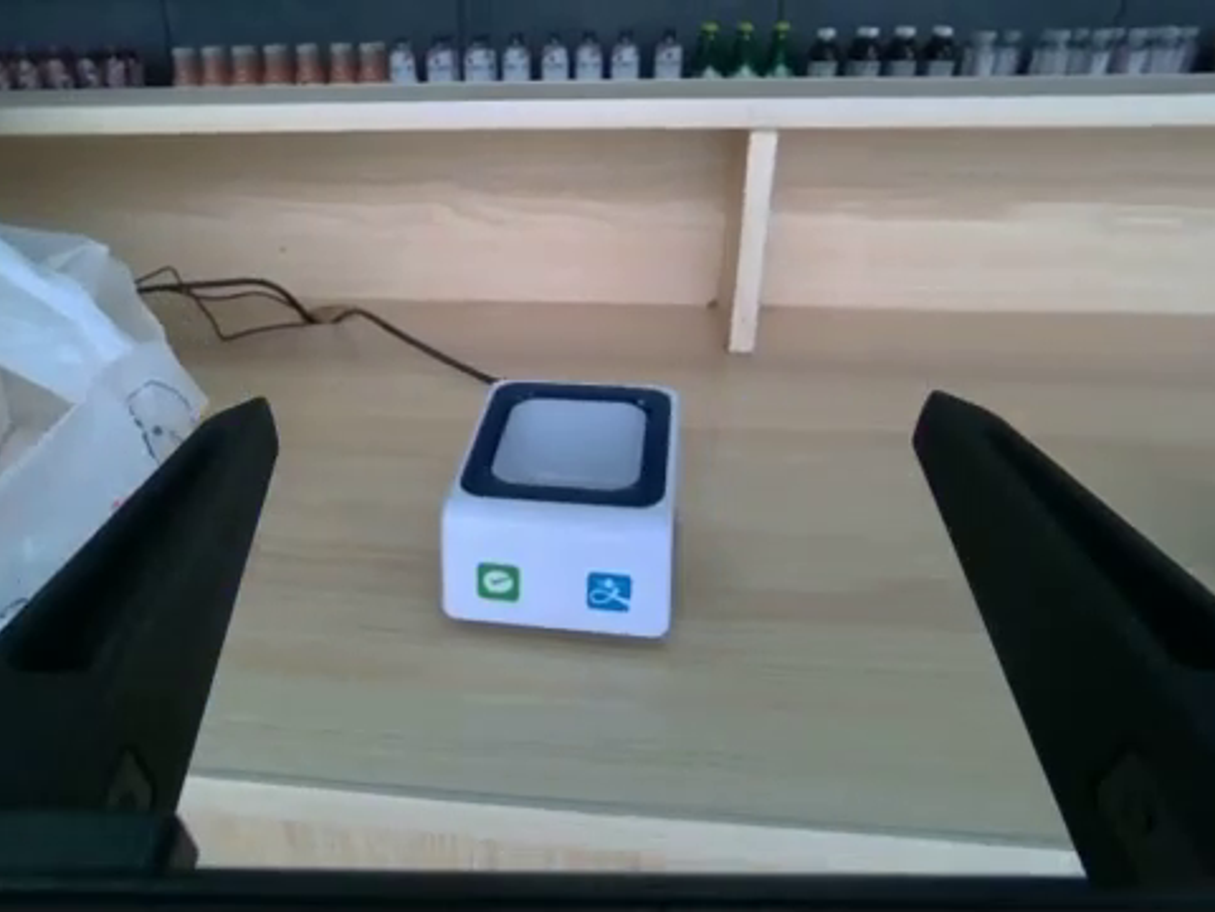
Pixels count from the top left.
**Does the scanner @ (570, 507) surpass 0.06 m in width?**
Yes.

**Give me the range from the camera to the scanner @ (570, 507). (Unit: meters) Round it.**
About 0.33 m from the camera.

